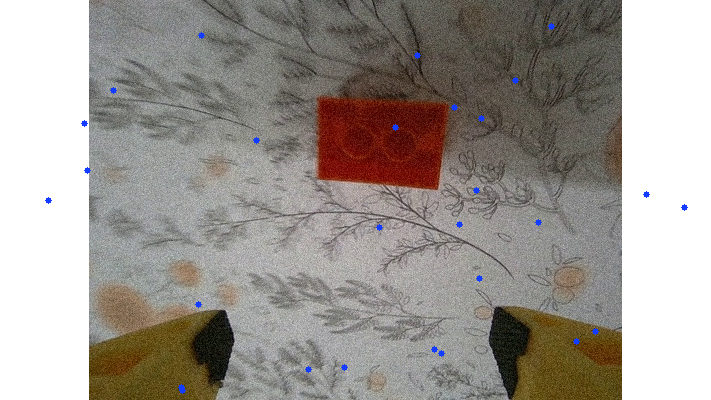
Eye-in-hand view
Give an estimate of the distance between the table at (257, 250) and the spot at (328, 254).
Approx. 3.9 cm
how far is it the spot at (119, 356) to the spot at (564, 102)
Approx. 16.2 cm
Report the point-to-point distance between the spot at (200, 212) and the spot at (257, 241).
Approx. 3.4 cm
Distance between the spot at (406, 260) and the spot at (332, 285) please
Approx. 4.2 cm
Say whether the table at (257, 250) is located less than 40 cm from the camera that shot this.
Yes
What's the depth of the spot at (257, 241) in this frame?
Approx. 17.1 cm
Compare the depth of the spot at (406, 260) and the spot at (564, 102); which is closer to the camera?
The spot at (564, 102)
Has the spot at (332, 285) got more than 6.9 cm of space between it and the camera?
Yes
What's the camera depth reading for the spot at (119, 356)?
Approx. 6.8 cm
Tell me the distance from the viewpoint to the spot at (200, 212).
Approx. 17.1 cm
